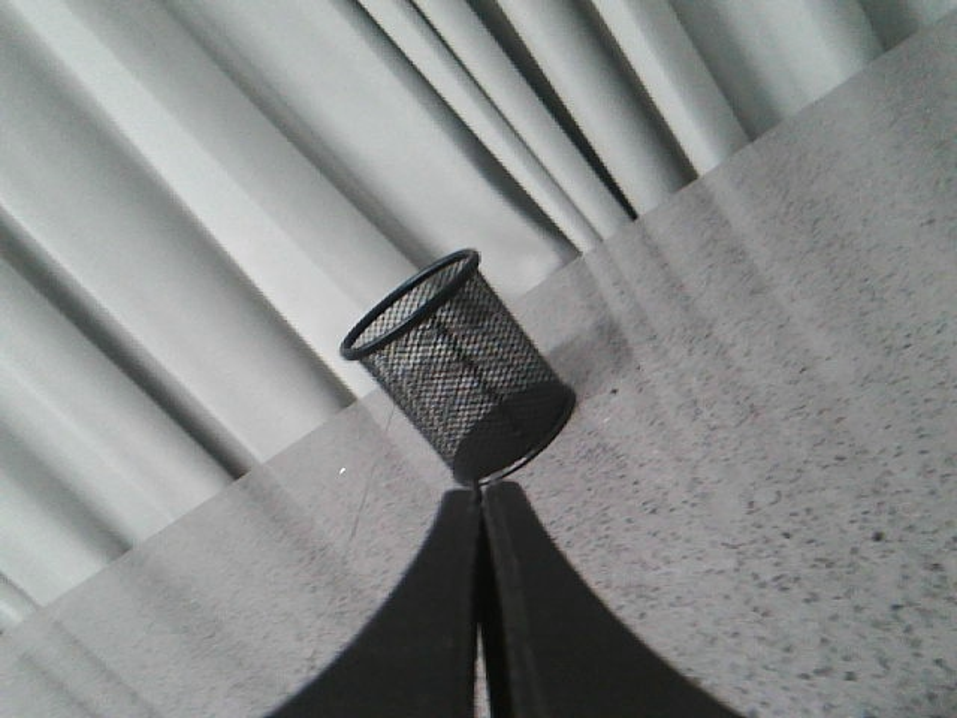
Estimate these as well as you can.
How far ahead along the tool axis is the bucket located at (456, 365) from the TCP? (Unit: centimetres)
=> Approximately 22.9 centimetres.
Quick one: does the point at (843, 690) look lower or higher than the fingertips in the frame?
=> In the frame, the point at (843, 690) appears lower than the fingertips.
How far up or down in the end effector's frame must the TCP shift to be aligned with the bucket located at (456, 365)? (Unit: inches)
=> Shift 2.5 inches down.
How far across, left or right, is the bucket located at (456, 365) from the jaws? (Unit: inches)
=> It's 0.4 inches to the left.
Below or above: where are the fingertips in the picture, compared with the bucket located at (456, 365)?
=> In the picture, the fingertips are below the bucket located at (456, 365).
